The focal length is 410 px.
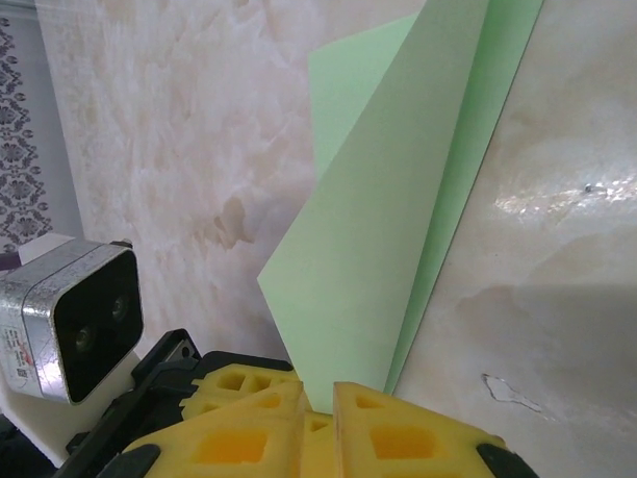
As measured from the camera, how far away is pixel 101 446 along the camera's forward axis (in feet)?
0.450

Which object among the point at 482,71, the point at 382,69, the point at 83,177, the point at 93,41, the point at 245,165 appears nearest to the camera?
the point at 482,71

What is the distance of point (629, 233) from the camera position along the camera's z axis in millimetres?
85

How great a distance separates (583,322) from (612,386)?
15mm

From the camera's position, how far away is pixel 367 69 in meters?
0.132

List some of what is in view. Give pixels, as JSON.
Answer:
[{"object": "paper", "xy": [389, 243]}]

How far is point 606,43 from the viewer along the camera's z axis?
0.084 metres

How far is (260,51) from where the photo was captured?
0.179m

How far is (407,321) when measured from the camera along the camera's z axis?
0.455 feet

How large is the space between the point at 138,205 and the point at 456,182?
32.3cm

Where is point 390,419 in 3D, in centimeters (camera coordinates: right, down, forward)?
(1.3, 3.2, 7.1)

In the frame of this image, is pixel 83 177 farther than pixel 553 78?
Yes

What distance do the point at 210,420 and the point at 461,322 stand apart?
8.0 centimetres

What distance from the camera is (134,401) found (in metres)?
0.155

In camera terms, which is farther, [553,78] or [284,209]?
[284,209]

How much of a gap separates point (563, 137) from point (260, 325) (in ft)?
0.562

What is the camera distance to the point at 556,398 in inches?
4.05

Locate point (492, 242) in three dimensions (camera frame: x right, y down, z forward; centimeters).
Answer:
(4.7, 0.1, 11.0)
